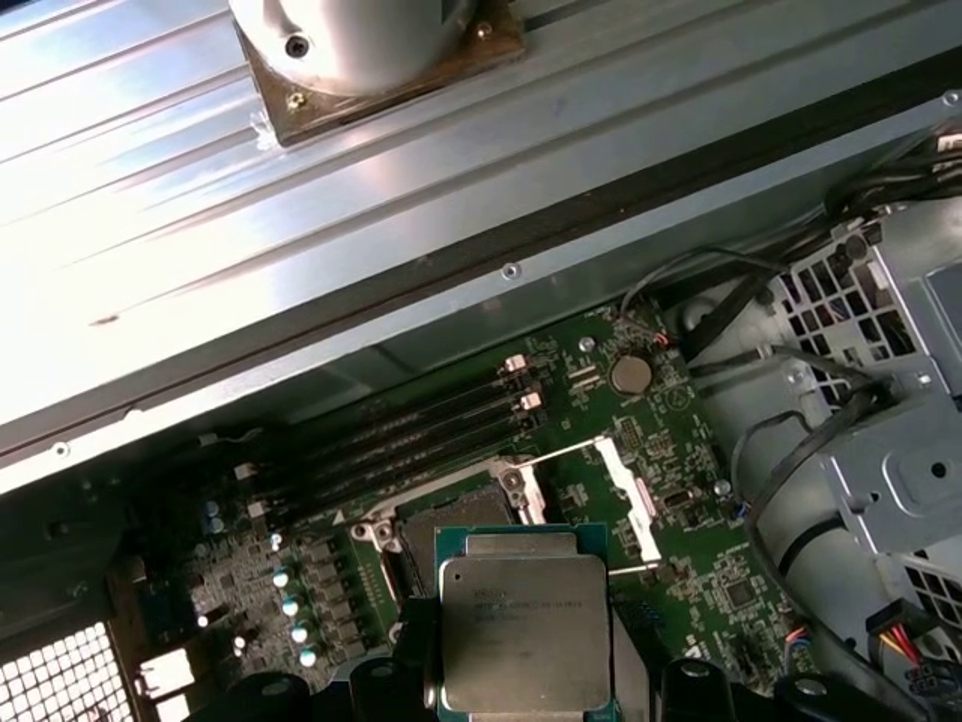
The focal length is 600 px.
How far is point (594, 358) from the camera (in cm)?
31.4
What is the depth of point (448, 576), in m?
0.148
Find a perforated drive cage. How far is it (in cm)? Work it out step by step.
Position in the image: (836, 304)
Opposite edges: (814, 256), (866, 366)
Apparent size = √((866 - 814)² + (366 - 256)²) = 122 px
Physical size ≈ 5.5 cm
Depth = focal length · physical size / apparent size = 600 · 5.5 / 122 = 27.0 cm
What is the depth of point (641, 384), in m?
0.306
